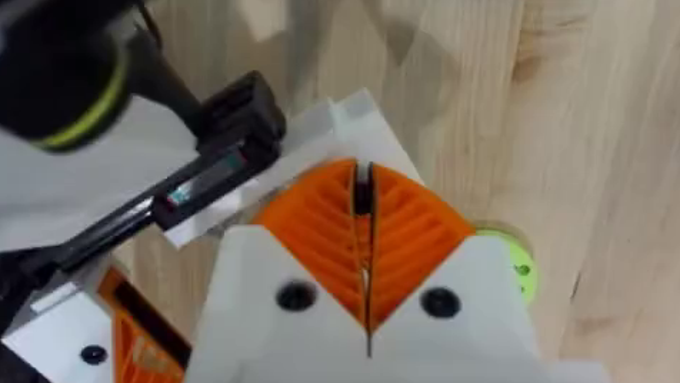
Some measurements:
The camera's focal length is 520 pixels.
What's the z-distance of the spot at column 352, row 66 from the camera (meters)? Reply in plain English.
0.360 m, roughly.
Depth estimate for the holder at column 215, row 160, please. I need it in meters. Reply in plain English.
It's 0.171 m away.
In this photo, does the spot at column 453, row 40 lie less than 0.6 m from the point the shot was taken from? Write 1 for yes and 0 for no.
1
Report the depth value at the spot at column 323, row 242. I need it in meters. Reply in plain English.
0.162 m.
how far away is the spot at column 649, row 233 from the camera in this shot
I need it in meters. Reply in plain English.
I'd say 0.430 m.
Is the spot at column 380, row 313 more in the foreground than the spot at column 312, row 233? Write 1 for yes and 0 for no.
1
I'd like the distance from the camera to the spot at column 259, row 67. I need it in meters. Reply in plain English.
About 0.358 m from the camera.
